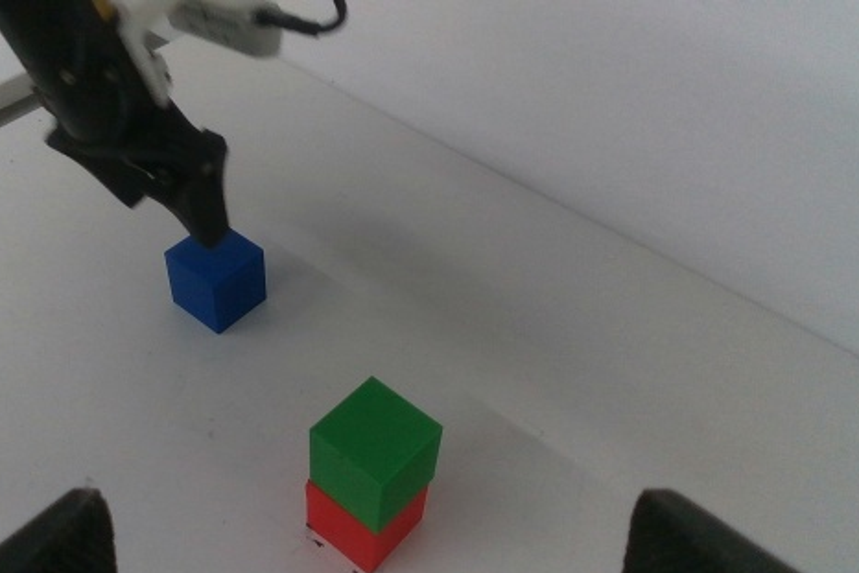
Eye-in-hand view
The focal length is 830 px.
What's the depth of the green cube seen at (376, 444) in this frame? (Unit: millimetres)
It's 421 millimetres away.
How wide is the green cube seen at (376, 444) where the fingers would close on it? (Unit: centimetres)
Looks like 6.7 centimetres.
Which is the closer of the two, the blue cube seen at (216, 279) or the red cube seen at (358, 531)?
The red cube, I think.
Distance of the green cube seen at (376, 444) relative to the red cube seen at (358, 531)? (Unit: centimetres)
roughly 6.5 centimetres
